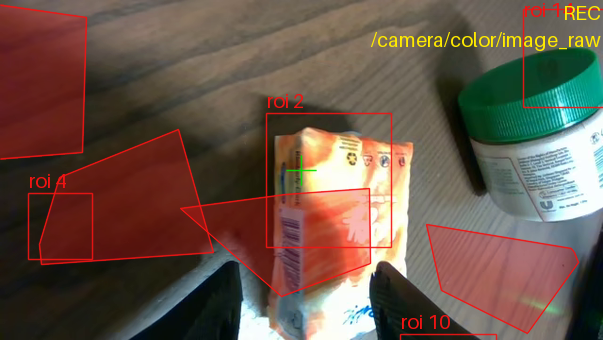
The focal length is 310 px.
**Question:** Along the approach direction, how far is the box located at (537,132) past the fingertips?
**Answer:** 8.0 cm

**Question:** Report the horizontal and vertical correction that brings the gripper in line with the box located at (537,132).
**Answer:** Right by 12.2 cm and up by 2.0 cm

